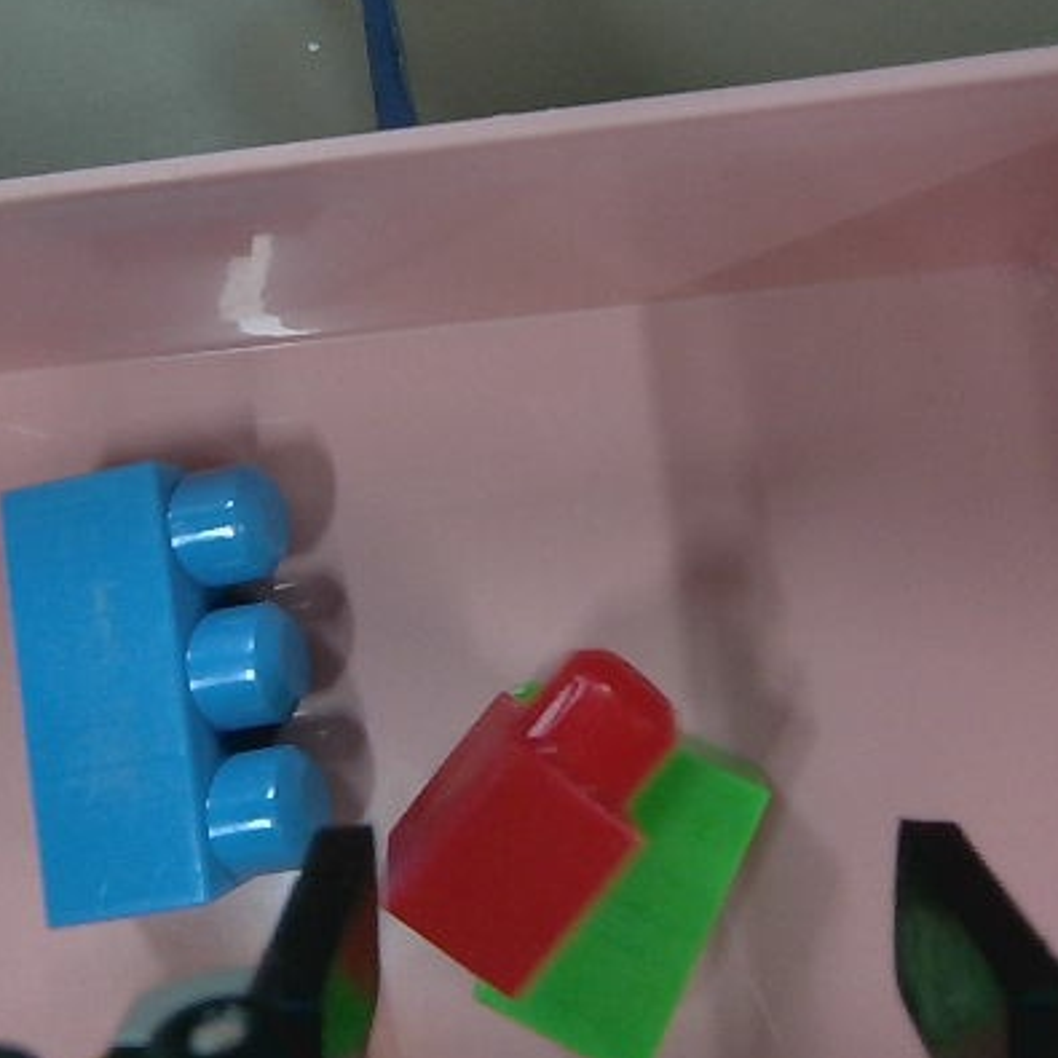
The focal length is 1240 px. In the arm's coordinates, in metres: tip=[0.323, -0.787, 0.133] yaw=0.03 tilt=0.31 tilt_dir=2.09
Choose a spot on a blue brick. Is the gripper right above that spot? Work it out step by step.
Blue brick: at (127, 756)
Where the gripper would land: (672, 804)
Error right in the image ≈ -0.116 m
Error up in the image ≈ 0.009 m
Image right, in the arm's axes = (cos(yaw), sin(yaw)) = (cos(0.03), sin(0.03)) = (1.000, 0.030)
Image up, in the arm's axes = (-sin(yaw), cos(yaw)) = (-0.030, 1.000)
Move = error right · image right + error up · image up = -0.116 · (1.000, 0.030) + 0.009 · (-0.030, 1.000) = (-0.116, 0.006) m
Goal = tip + move = (0.323, -0.787) + (-0.116, 0.006) = (0.207, -0.781) m
Distance to move = √((-0.116)² + 0.006²) = 0.116 m
Lined up (within 0.02 m)? 0.116 ≥ 0.02, so no
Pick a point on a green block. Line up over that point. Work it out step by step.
Green block: at (603, 997)
Where the gripper would land: (672, 804)
Error right in the image ≈ -0.015 m
Error up in the image ≈ -0.038 m
Image right, in the arm's axes = (cos(yaw), sin(yaw)) = (cos(0.03), sin(0.03)) = (1.000, 0.030)
Image up, in the arm's axes = (-sin(yaw), cos(yaw)) = (-0.030, 1.000)
Move = error right · image right + error up · image up = -0.015 · (1.000, 0.030) + (-0.038) · (-0.030, 1.000) = (-0.014, -0.038) m
Goal = tip + move = (0.323, -0.787) + (-0.014, -0.038) = (0.309, -0.825) m
Distance to move = √((-0.014)² + (-0.038)²) = 0.040 m
Lined up already (within 0.02 m)? 0.040 ≥ 0.02, so no
